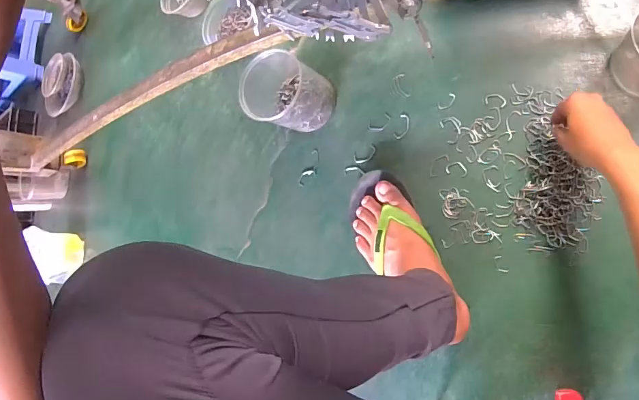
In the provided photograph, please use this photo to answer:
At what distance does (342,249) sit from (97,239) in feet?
2.26

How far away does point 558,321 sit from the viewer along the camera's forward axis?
0.53 meters

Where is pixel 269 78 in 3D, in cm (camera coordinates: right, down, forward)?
(-9.4, -20.5, 69.7)

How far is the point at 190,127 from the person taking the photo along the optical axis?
0.81 m

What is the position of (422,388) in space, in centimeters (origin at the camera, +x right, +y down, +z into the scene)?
(15.3, 30.1, 60.8)

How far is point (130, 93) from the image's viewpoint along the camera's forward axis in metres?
0.66

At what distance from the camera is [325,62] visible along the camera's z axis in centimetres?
68.0

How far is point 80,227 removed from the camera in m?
0.99

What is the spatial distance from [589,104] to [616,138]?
6.2cm

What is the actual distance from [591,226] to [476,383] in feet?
1.00

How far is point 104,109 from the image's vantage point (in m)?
0.70

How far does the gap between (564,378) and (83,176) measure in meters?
1.15

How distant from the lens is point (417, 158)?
24.52 inches

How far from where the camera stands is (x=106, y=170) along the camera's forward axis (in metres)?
0.93

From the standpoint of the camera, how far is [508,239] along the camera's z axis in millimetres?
559

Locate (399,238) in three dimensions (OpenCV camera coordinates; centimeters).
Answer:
(10.9, 5.3, 56.1)
